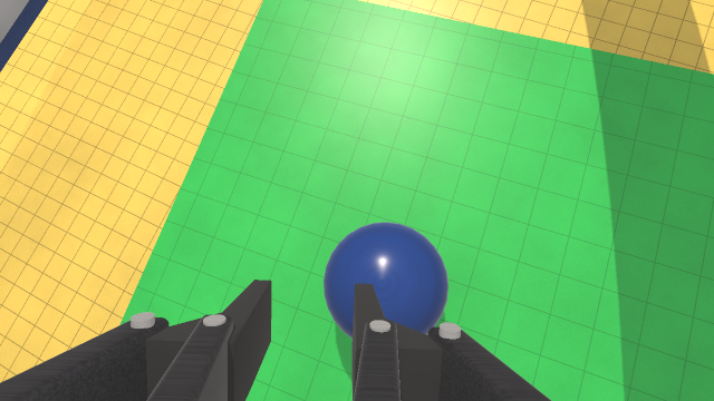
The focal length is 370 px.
Input: Measured only along the gripper's pointing direction, how far away from the fingertips is the ball? Reply in plain English.
Output: Counting only the direction the gripper points, the ball is ahead of the jaw tips by 3.2 cm.
Input: Measured only along the gripper's pointing direction, how far away from the fingertips is the spot at pixel column 575, row 242? Reply in plain English.
Output: Counting only the direction the gripper points, the spot at pixel column 575, row 242 is ahead of the jaw tips by 7.9 cm.
Input: Measured only along the gripper's pointing direction, how far away from the fingertips is the spot at pixel column 687, row 186? Reply in plain English.
Output: Counting only the direction the gripper points, the spot at pixel column 687, row 186 is ahead of the jaw tips by 8.1 cm.
Input: Measured only along the gripper's pointing direction, how far away from the fingertips is the spot at pixel column 344, row 221? Reply in plain English.
Output: Counting only the direction the gripper points, the spot at pixel column 344, row 221 is ahead of the jaw tips by 9.9 cm.
Input: Please check if the fingers are aligned to the ball within 5 cm. Write 1 for yes and 0 for no.
Output: 1
Input: In the gripper's frame of reference, is the spot at pixel column 687, row 186 up or down from the jaws' axis, and how much? Reply in plain English.
Output: In the wrist camera image, the vertical offset of the spot at pixel column 687, row 186 from the gripper's pointing line is 3.0 cm up.
Input: In which lateral direction, left or right, does the spot at pixel column 687, row 186 sit relative to the gripper? Reply in plain English.
Output: To line up with the spot at pixel column 687, row 186, the gripper must shift right.
